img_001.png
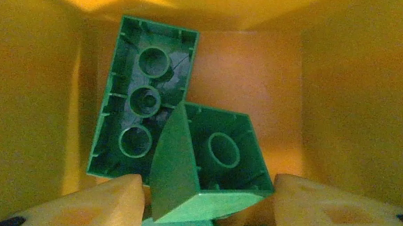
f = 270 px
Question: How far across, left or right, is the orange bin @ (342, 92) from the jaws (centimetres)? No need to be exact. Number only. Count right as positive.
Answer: 5

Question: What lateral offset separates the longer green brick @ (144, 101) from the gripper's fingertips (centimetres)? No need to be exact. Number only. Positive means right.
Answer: -3

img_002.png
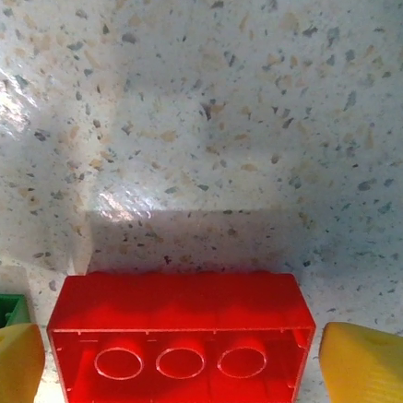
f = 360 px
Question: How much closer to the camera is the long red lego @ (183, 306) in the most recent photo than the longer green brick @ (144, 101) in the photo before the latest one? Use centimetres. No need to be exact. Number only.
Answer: 2

